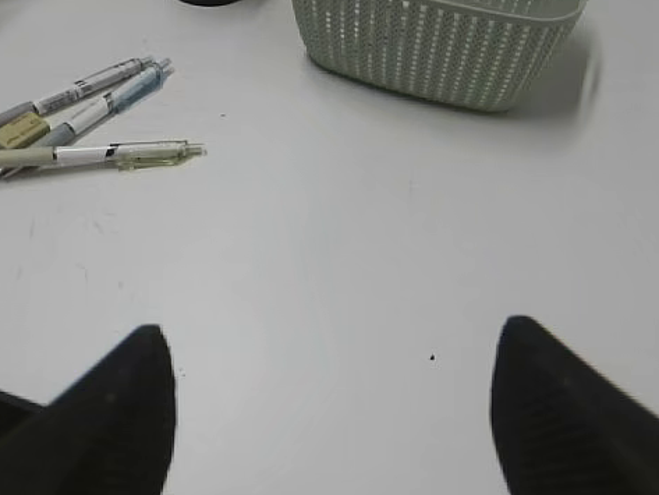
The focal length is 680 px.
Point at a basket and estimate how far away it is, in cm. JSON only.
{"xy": [439, 21], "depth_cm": 43.5}
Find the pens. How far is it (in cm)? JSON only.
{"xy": [77, 126], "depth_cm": 45.5}
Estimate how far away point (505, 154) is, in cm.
47.1
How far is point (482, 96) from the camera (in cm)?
47.8
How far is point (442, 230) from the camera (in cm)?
42.6
